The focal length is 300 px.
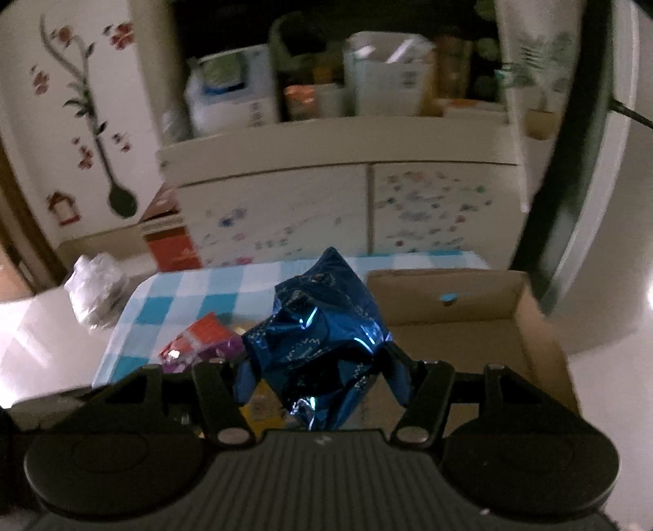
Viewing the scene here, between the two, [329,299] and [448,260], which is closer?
[329,299]

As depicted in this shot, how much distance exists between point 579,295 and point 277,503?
586 millimetres

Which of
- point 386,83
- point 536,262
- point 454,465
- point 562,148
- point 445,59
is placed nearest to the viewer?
point 454,465

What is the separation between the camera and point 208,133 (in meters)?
0.334

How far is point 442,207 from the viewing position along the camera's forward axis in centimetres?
39.7

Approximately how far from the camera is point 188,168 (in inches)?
13.83

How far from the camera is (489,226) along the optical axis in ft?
1.371

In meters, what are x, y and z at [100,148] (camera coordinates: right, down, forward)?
(-0.730, -0.416, 0.740)

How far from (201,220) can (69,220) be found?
0.996 meters

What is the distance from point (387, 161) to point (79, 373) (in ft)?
3.081

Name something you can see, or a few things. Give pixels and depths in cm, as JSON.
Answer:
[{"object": "shiny blue foil snack bag", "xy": [322, 326], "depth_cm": 12.0}, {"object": "red packet", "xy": [196, 339], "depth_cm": 33.2}, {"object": "dark pole", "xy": [559, 204], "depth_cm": 39.8}, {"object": "open cardboard box", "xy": [530, 326], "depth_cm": 28.9}]

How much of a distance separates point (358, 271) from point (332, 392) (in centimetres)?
31.5

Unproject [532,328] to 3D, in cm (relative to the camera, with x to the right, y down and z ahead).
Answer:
(24.2, 6.2, 28.6)

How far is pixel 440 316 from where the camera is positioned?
1.085 feet

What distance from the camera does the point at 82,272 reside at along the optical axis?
2.163ft

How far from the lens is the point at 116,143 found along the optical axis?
2.437 feet

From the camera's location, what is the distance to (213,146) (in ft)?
1.100

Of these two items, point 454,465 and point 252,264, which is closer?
point 454,465
